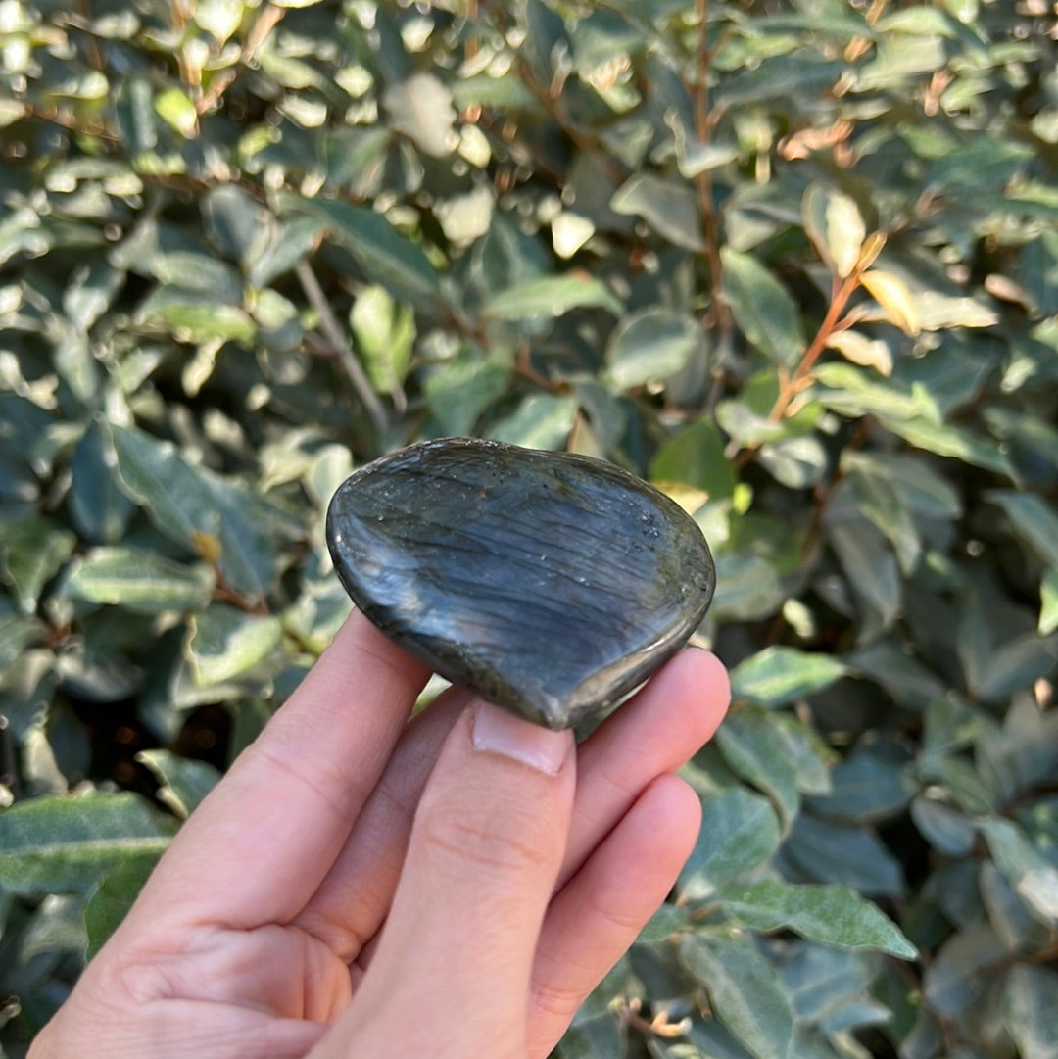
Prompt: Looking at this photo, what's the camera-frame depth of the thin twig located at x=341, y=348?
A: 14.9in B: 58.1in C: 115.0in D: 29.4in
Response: A: 14.9in

